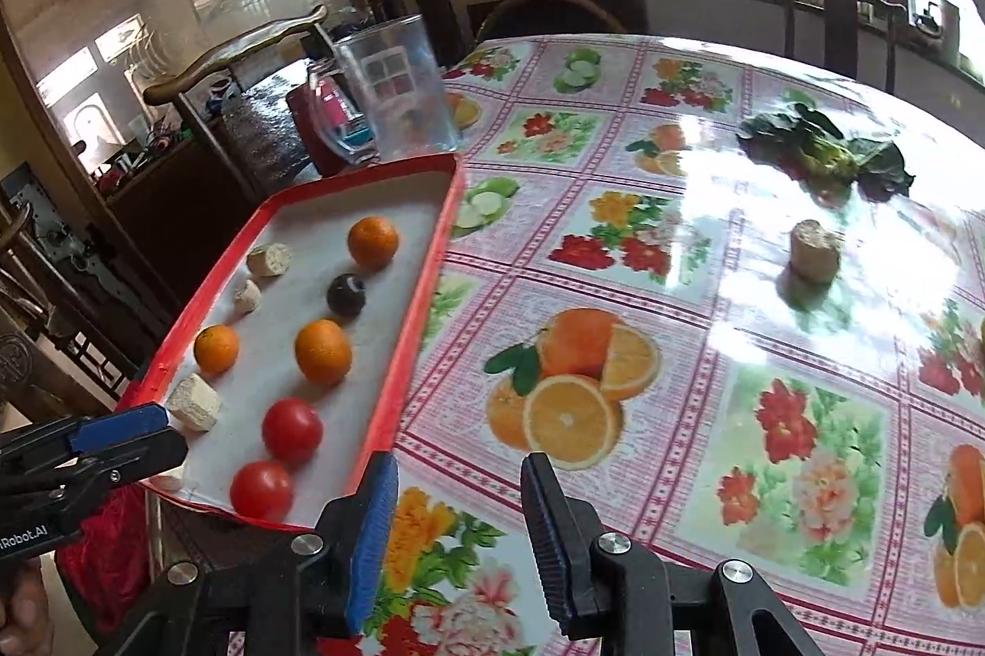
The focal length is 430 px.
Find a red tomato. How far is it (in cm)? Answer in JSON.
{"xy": [292, 425], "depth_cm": 19.0}
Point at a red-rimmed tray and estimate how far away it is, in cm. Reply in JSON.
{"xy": [419, 194], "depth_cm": 33.8}
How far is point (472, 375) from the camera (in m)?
0.21
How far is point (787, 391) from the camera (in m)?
0.16
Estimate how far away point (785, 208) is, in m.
0.23
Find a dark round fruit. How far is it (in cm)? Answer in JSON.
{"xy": [346, 297], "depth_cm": 25.5}
